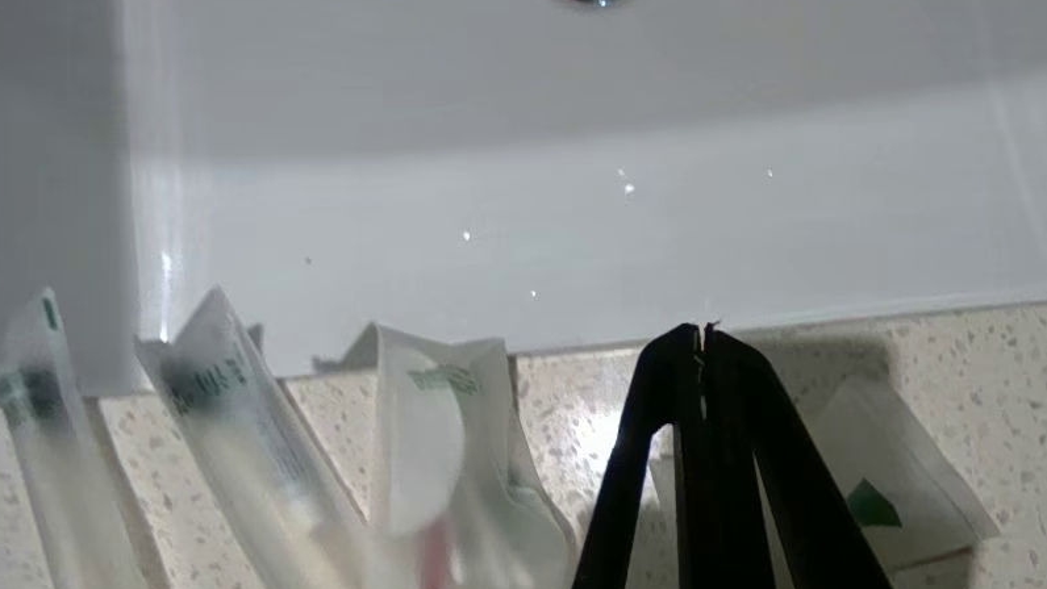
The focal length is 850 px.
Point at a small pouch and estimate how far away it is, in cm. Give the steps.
Location: (443, 489)
Opposite edges: (374, 483), (543, 487)
Size in the image = √((543 - 374)² + (487 - 483)²) = 169 px
True size ≈ 5.5 cm
Distance = focal length × true size / size in the image = 850 × 5.5 / 169 = 27.7 cm
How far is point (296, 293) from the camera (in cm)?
42.3
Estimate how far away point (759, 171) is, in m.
0.423
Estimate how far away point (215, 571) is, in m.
0.279
